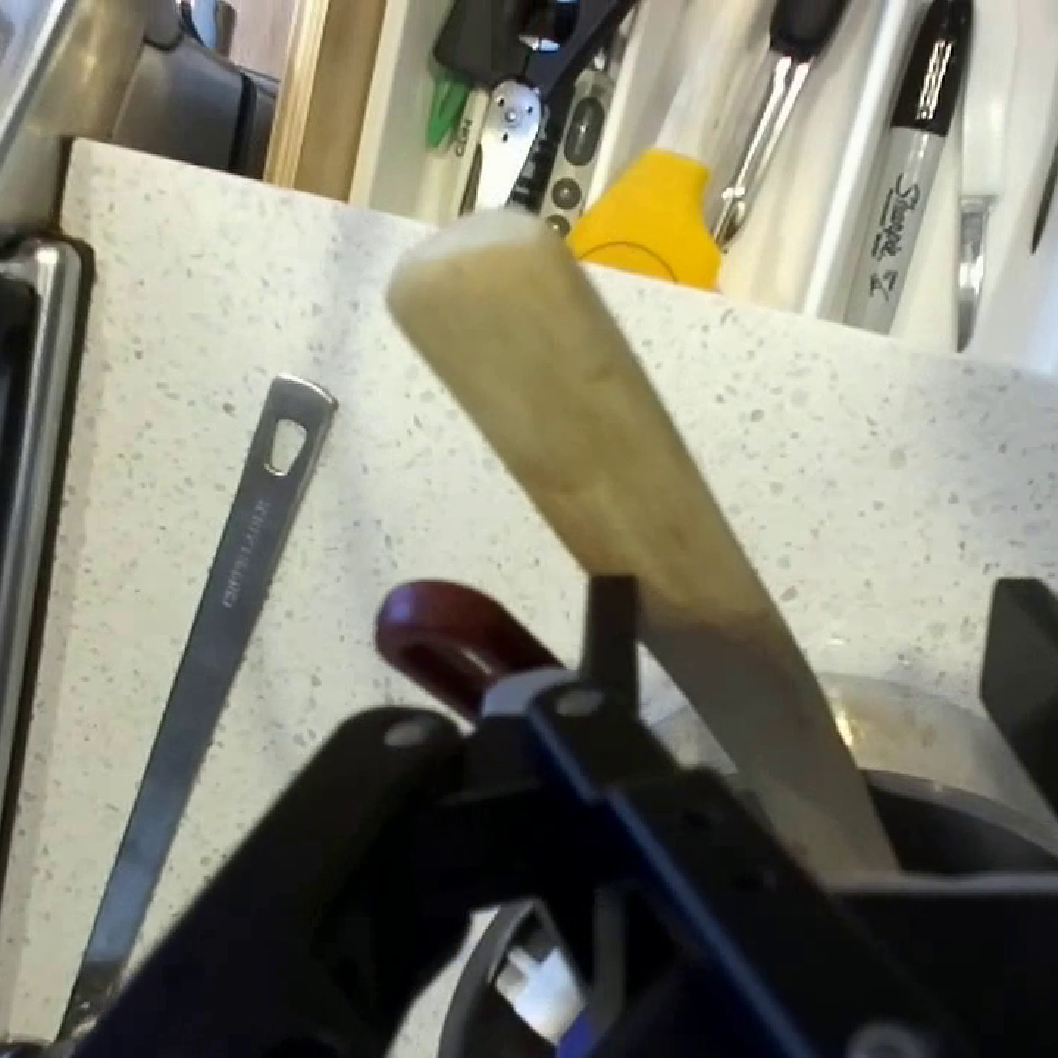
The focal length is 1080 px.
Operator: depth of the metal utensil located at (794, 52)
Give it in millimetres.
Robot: approximately 426 mm
